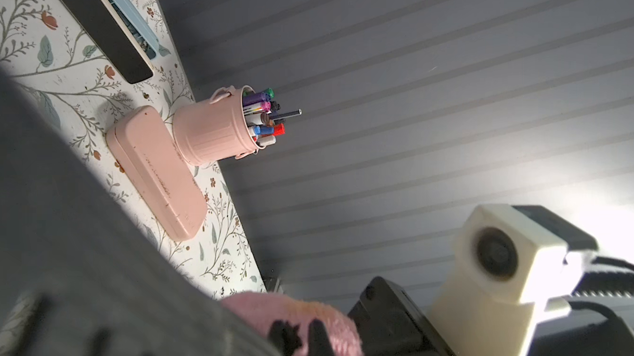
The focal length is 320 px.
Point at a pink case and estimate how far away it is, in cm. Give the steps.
Position in the image: (138, 139)
Opposite edges: (125, 117), (198, 229)
Size in the image = sqrt((198 - 125)^2 + (229 - 117)^2) = 134 px
True size: about 16.3 cm
Distance = focal length * true size / size in the image = 320 * 16.3 / 134 = 38.9 cm
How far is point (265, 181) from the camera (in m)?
0.654
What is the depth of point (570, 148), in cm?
54.1
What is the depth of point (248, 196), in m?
0.671
